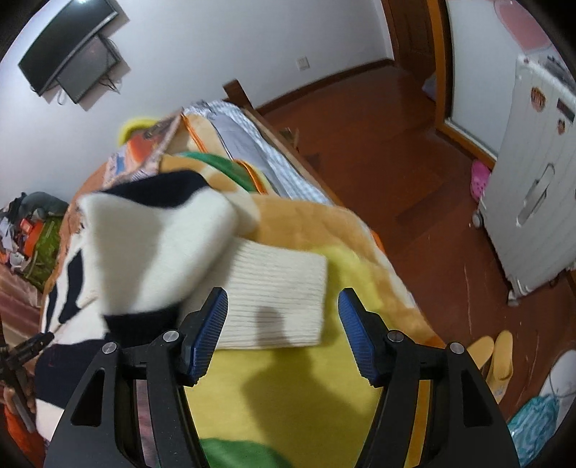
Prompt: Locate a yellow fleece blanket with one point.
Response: x=324, y=396

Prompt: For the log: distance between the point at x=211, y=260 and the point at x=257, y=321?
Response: 5.3 centimetres

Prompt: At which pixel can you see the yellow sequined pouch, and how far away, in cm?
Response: This image doesn't seem to have a yellow sequined pouch in it.

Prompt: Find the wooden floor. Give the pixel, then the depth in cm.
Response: x=378, y=137, 95.5 centimetres

